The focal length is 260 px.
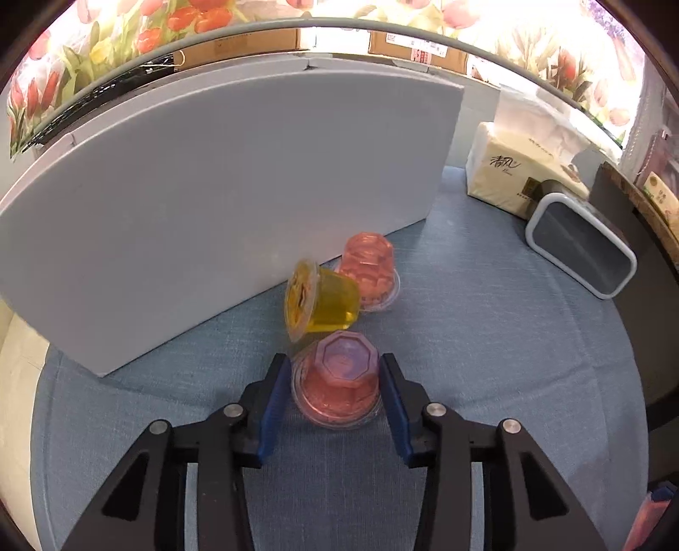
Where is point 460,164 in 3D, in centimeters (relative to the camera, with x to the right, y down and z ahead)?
(21.6, -22.1, 37.2)

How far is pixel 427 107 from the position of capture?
0.381 feet

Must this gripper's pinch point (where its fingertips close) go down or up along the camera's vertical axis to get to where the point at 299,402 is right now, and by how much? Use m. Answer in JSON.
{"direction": "down", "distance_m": 0.018}

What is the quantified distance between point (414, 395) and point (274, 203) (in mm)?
101

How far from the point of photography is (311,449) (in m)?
0.106

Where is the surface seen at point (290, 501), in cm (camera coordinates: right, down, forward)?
(-2.0, 9.5, 8.9)

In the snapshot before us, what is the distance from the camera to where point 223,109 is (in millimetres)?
68

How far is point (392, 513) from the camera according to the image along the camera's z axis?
86 millimetres

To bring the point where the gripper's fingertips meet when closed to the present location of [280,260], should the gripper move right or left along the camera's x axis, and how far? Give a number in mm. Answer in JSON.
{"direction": "left", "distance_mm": 31}

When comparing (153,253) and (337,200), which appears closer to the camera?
(153,253)

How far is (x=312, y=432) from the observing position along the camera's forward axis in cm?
11.1

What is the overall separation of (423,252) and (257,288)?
122 mm

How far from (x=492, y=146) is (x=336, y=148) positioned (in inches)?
7.40

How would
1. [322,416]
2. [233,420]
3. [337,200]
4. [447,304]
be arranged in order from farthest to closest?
[447,304] → [337,200] → [322,416] → [233,420]

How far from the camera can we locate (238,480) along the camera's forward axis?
0.054 metres

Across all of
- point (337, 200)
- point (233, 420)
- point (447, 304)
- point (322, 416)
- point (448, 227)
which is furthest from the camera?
point (448, 227)

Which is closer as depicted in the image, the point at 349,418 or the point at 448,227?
the point at 349,418

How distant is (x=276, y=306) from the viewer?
15.2 cm

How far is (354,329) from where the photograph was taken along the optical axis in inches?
5.73

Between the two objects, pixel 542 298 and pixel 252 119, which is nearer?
pixel 252 119

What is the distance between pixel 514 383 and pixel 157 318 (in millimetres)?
209

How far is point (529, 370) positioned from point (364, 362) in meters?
0.119

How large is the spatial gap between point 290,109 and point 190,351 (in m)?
0.132

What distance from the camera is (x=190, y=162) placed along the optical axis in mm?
76

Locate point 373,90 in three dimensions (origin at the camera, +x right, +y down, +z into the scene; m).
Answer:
(0.018, -0.093, 0.093)

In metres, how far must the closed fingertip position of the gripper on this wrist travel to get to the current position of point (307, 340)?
0.019

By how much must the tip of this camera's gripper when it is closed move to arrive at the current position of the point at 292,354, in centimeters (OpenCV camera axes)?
(-2.2, -0.1, 0.4)
